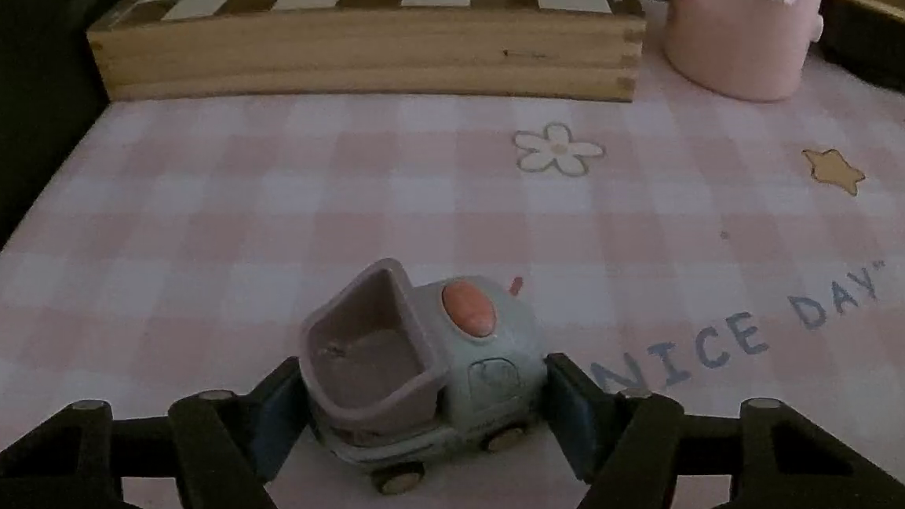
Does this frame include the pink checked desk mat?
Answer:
Yep.
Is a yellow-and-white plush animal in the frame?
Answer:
Nope.
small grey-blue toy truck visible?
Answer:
Yep.
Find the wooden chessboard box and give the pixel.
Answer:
x=366, y=23
